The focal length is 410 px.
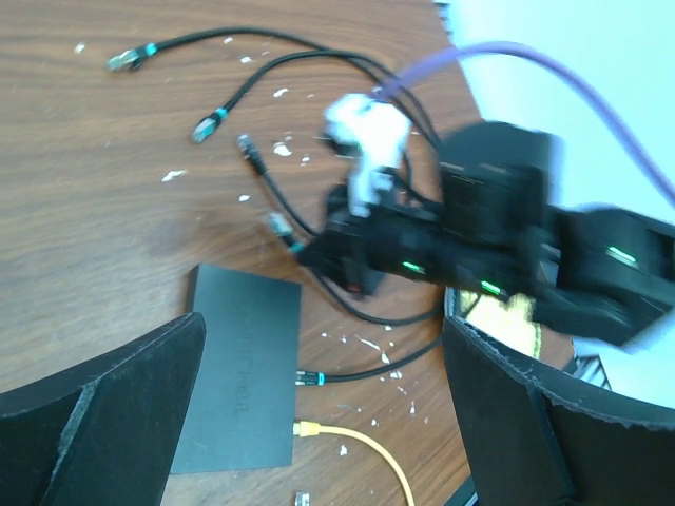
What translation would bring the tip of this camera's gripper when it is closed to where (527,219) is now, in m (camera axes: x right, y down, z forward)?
(0.116, -0.046, 0.093)

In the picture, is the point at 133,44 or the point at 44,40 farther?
the point at 133,44

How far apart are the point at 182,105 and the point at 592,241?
1.201 ft

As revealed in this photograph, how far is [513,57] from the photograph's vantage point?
74.8 cm

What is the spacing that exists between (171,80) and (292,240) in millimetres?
193

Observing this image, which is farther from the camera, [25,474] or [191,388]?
[191,388]

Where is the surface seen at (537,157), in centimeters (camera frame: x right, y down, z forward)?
(10.3, -5.3, 21.8)

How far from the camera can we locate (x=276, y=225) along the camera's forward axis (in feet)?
1.359

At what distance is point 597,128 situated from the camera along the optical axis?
0.679m

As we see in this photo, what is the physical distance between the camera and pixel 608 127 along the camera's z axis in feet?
2.188

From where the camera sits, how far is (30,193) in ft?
0.991

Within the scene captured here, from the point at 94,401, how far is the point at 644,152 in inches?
31.04

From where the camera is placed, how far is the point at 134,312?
0.324 m

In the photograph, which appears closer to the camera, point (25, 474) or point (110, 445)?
point (25, 474)

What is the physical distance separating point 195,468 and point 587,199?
0.728 metres

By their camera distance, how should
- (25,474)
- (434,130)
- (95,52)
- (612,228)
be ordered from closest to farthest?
(25,474) → (612,228) → (95,52) → (434,130)

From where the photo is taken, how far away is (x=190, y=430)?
0.304 m

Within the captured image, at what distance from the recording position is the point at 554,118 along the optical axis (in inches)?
28.49

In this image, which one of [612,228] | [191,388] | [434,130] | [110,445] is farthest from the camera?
[434,130]

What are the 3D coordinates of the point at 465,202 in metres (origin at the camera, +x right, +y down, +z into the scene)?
(0.072, -0.032, 0.243)

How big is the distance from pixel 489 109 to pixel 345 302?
0.570 m

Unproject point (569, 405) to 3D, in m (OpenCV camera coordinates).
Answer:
(0.040, 0.026, 0.072)

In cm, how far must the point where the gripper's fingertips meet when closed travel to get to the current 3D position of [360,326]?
31.3

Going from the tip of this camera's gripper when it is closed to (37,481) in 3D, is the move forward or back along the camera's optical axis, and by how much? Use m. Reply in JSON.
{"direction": "back", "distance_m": 0.081}

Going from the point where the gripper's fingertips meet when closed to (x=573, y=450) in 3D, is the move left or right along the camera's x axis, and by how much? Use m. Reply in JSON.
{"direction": "right", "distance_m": 0.045}

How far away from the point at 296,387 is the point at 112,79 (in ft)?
1.066

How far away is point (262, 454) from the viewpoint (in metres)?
0.331
